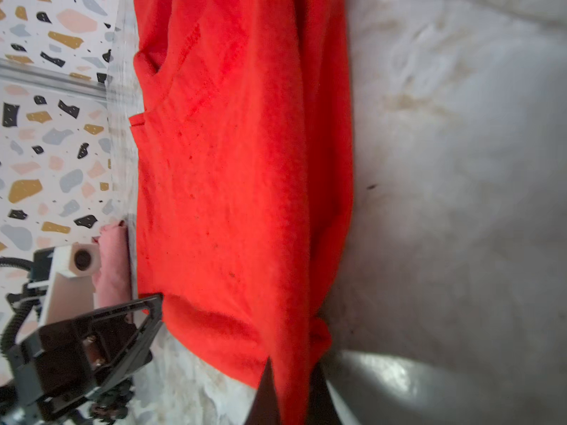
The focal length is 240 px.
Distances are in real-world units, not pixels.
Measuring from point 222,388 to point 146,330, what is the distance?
107 millimetres

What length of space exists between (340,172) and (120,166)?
0.539 meters

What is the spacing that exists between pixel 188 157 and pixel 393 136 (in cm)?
12.6

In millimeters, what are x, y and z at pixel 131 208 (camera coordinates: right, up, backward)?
(-253, 7, -407)

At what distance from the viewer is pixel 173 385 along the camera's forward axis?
0.839ft

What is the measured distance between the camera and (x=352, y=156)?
0.075m

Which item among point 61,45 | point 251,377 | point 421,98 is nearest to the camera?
point 421,98

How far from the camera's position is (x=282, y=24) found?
0.231ft

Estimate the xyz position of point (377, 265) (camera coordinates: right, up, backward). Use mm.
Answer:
(29, -15, -72)

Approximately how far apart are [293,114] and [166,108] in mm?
146

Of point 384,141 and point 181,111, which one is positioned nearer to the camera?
point 384,141

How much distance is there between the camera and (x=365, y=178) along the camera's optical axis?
0.073 m

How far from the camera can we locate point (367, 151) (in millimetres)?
72

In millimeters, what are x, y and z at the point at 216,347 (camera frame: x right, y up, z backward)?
(-38, -72, -138)

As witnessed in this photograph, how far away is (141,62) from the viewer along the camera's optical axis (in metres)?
0.217

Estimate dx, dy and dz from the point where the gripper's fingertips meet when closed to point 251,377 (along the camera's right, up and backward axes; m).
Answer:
(-0.017, -0.024, -0.020)

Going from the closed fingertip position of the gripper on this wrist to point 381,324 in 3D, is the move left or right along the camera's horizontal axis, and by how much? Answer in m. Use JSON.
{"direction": "right", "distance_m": 0.028}

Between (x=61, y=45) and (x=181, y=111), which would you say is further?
(x=61, y=45)

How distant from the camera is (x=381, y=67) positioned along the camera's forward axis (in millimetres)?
67

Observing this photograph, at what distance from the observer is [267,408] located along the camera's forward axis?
0.062 m

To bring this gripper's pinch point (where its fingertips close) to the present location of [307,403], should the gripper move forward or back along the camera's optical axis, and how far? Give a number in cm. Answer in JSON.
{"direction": "back", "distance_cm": 3.2}

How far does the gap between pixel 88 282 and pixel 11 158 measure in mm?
527

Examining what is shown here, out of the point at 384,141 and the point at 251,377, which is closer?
the point at 384,141

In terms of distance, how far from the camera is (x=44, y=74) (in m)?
0.578

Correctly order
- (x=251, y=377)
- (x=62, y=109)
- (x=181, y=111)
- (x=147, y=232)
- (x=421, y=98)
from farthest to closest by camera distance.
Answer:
(x=62, y=109)
(x=147, y=232)
(x=181, y=111)
(x=251, y=377)
(x=421, y=98)

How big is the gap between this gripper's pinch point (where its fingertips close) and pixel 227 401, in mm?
97

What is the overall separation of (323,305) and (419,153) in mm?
59
